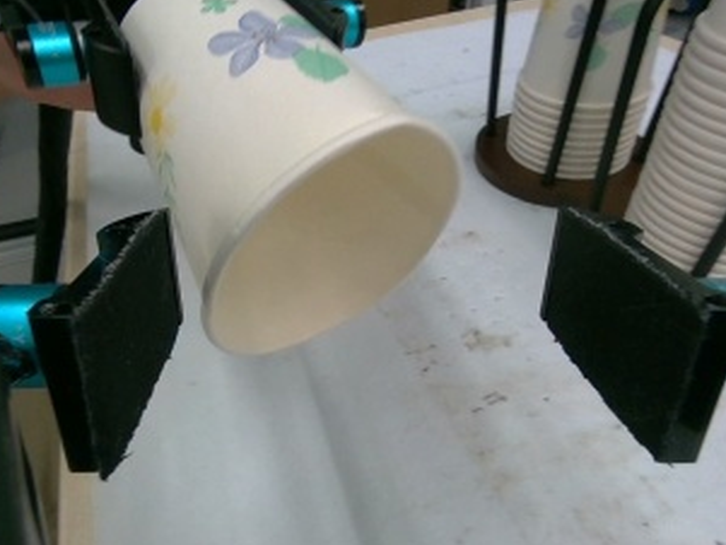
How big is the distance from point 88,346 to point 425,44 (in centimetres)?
51.8

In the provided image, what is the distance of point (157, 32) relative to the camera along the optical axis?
136 millimetres

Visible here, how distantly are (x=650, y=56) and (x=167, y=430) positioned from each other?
0.29m

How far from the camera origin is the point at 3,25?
0.13 metres

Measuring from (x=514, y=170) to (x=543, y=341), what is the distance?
0.13 meters

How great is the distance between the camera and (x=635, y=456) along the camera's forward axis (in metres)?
0.20

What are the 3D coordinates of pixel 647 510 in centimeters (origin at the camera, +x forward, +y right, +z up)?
(18.8, 9.7, -8.2)

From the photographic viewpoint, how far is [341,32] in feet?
0.52

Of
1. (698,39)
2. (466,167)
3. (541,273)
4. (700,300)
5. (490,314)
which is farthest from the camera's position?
(466,167)

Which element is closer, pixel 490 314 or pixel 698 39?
pixel 698 39

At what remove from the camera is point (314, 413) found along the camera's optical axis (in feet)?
0.71

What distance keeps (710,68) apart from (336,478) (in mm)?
207

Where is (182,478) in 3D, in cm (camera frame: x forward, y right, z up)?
(19.6, -7.0, -7.9)

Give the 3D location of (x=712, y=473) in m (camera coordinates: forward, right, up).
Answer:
(0.198, 0.125, -0.072)

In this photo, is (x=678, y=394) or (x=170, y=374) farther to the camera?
(x=170, y=374)

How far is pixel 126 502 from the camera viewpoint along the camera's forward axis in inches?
7.45

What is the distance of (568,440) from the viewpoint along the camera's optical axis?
208 millimetres

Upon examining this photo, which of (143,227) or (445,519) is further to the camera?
(445,519)

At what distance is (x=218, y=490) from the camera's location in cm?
19.2

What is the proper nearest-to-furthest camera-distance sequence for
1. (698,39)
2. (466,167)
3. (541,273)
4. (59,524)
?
1. (59,524)
2. (698,39)
3. (541,273)
4. (466,167)

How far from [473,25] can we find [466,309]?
1.352 ft

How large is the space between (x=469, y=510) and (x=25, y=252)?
1.45m

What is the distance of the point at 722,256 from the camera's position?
0.23 meters
